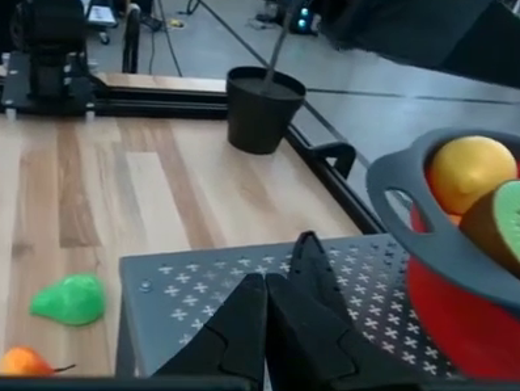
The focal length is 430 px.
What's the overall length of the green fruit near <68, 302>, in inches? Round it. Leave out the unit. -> 2
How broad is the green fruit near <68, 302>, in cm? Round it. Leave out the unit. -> 4
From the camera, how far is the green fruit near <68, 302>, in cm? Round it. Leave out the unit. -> 36
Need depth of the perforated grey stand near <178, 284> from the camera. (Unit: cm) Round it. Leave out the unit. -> 23
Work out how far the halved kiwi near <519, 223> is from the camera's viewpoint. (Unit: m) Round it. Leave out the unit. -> 0.17
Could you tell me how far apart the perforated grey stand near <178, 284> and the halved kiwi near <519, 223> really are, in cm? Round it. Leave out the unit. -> 16
